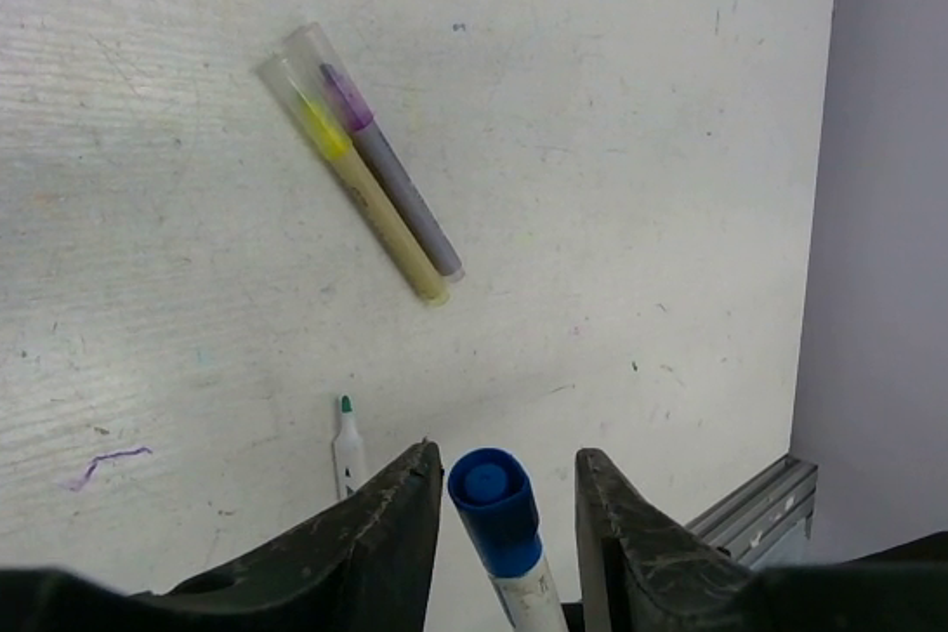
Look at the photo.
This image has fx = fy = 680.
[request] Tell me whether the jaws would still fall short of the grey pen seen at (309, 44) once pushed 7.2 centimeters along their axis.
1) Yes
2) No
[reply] 1
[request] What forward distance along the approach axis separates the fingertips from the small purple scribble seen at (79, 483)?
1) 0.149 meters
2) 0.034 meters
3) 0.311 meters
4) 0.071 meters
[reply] 2
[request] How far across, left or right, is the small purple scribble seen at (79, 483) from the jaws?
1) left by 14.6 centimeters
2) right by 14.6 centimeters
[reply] 1
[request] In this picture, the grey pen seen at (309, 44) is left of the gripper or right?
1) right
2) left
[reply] 2
